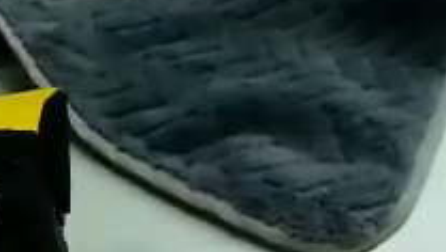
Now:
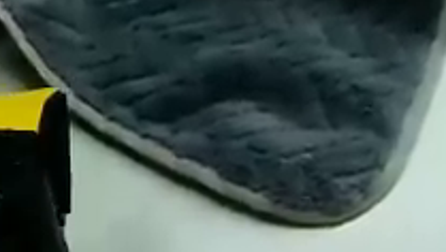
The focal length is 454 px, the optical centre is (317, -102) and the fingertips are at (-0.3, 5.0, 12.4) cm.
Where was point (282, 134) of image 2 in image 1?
[297, 168]
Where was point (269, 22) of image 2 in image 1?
[283, 54]
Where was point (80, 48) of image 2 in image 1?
[91, 75]
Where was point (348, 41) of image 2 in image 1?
[362, 73]
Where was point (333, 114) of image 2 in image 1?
[348, 147]
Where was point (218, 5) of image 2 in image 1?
[231, 35]
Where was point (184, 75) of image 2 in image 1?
[196, 106]
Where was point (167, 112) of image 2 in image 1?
[179, 142]
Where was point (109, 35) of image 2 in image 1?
[120, 62]
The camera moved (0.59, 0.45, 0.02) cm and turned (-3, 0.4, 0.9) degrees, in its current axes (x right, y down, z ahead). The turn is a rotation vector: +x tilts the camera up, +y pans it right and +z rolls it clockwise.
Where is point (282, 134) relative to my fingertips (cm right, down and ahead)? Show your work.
In image 1: (297, 168)
Lens distortion: too large to triangulate
Estimated depth ≈ 15.3 cm
Right of the camera ≈ -1.3 cm
Down from the camera ≈ 8.8 cm
Offset = (right, down, depth) − fingertips = (-1.3, 8.8, 15.3) − (-0.3, 5.0, 12.4) = (-1.0, 3.8, 2.9) cm
Between the fingers? no
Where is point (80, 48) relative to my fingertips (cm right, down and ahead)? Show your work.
In image 1: (91, 75)
Lens distortion: too large to triangulate
Estimated depth ≈ 18.6 cm
Right of the camera ≈ -11.3 cm
Down from the camera ≈ 7.1 cm
Offset = (right, down, depth) − fingertips = (-11.3, 7.1, 18.6) − (-0.3, 5.0, 12.4) = (-11.0, 2.1, 6.2) cm
Between the fingers? no
